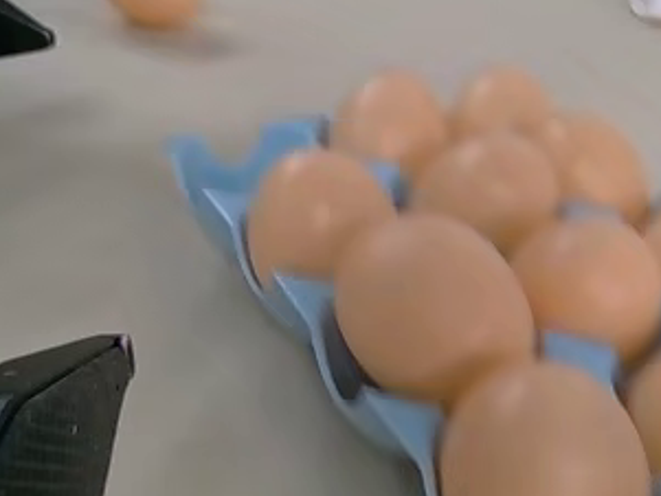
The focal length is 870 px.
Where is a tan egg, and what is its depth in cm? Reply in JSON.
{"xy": [543, 470], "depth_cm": 16.6}
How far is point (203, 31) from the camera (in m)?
0.445
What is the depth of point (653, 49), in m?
0.533
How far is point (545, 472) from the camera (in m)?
0.166
